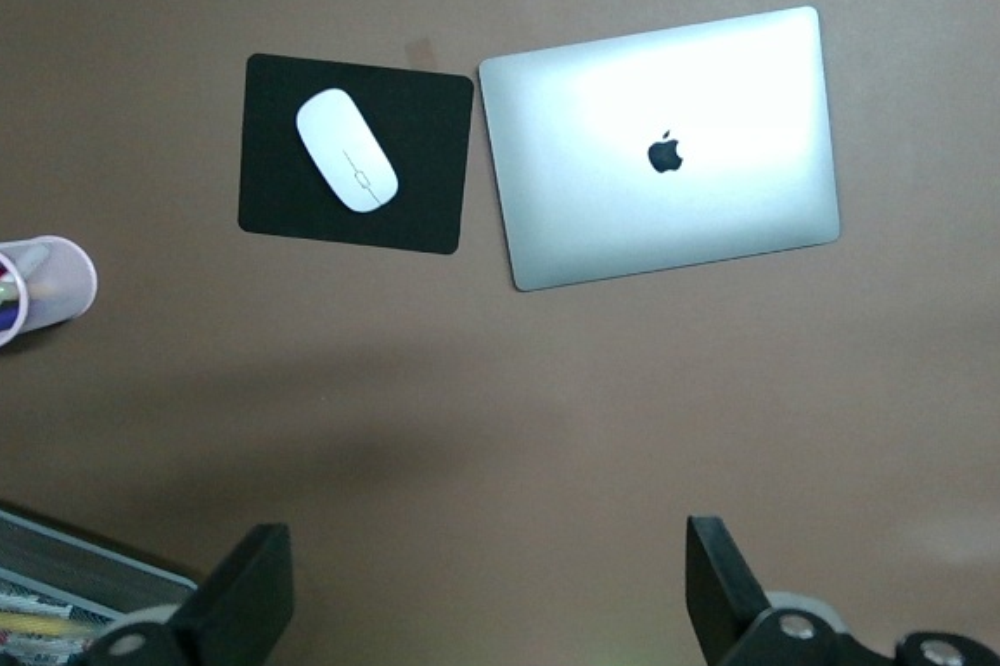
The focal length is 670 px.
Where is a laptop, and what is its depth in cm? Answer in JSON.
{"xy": [658, 151], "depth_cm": 60.3}
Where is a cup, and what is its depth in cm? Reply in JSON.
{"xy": [54, 274], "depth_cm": 59.4}
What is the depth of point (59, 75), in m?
0.603
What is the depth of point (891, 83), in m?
0.598
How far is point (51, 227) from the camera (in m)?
0.623
